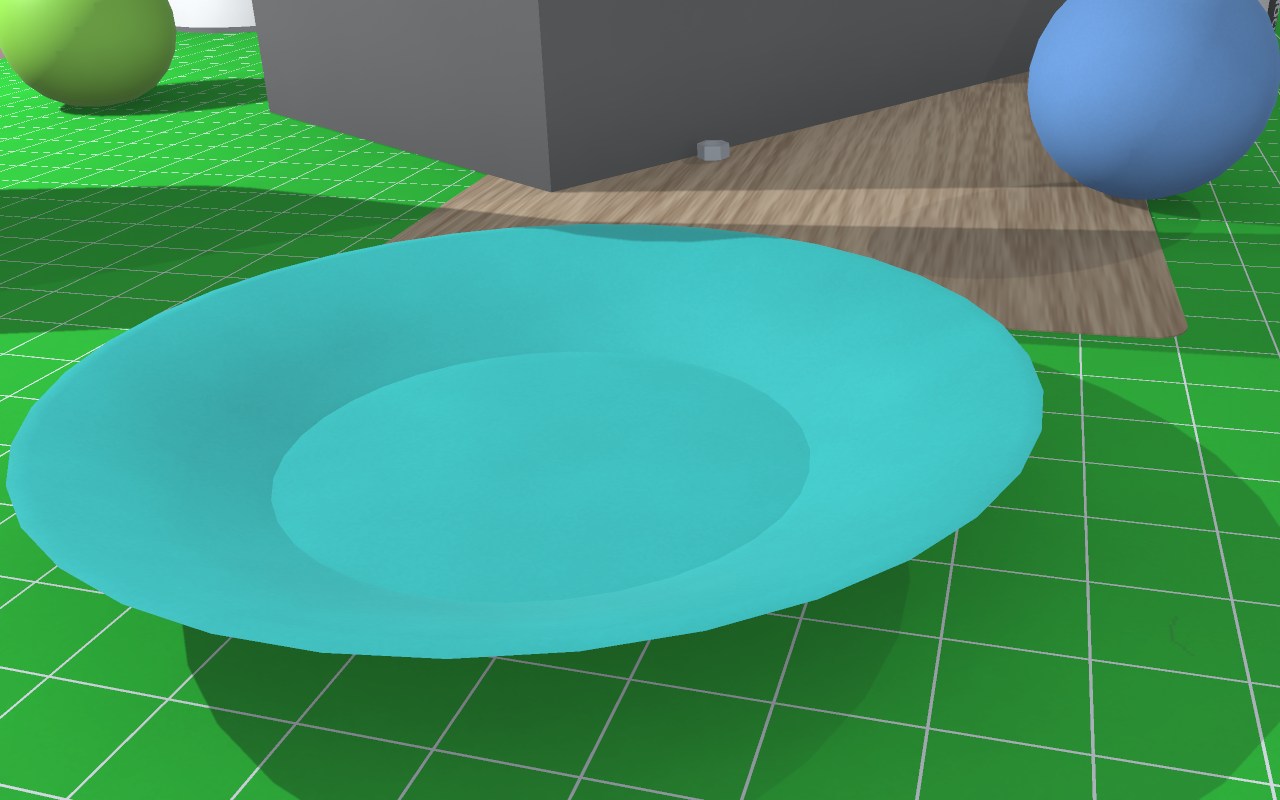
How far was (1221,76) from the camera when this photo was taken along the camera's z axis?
0.321 metres

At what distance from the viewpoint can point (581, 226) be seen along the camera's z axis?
0.287 meters

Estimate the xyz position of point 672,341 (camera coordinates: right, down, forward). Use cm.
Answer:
(0.7, -1.2, 26.0)

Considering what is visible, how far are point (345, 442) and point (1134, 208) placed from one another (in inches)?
9.58

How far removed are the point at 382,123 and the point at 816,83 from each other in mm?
164

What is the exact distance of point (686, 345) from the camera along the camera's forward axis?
10.15 inches

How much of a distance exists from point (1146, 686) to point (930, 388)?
0.067m

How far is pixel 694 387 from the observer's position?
243 mm

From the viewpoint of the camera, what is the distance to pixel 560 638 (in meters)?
0.139

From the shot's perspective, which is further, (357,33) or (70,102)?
(70,102)

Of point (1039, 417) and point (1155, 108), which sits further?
point (1155, 108)

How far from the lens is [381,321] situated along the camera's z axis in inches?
10.32

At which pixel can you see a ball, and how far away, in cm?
[1153,91], 32.4 cm

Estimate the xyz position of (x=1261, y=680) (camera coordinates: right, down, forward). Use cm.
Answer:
(8.1, 3.7, 16.1)

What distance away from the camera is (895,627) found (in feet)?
0.573

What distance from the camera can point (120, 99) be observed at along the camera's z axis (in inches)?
21.75

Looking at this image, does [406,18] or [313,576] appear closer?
[313,576]

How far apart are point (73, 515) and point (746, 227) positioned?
0.721 ft
